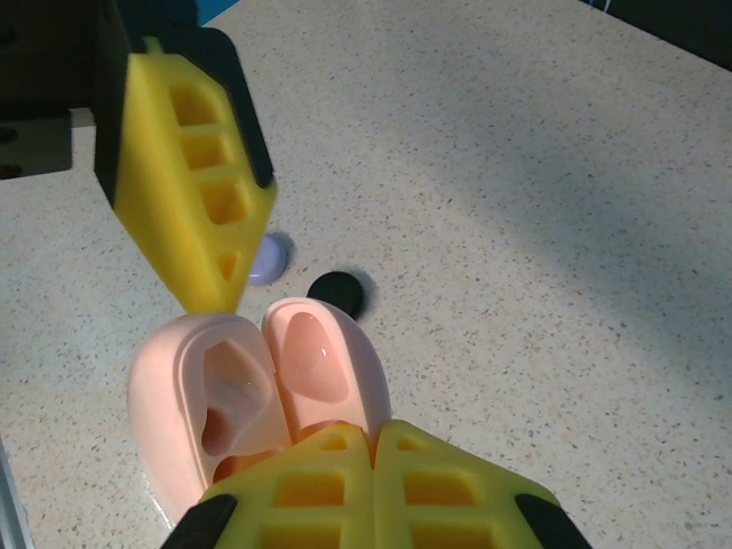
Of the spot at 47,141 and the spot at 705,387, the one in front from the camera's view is the spot at 47,141.
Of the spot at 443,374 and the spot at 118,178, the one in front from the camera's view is the spot at 118,178.
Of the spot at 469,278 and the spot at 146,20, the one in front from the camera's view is the spot at 146,20.
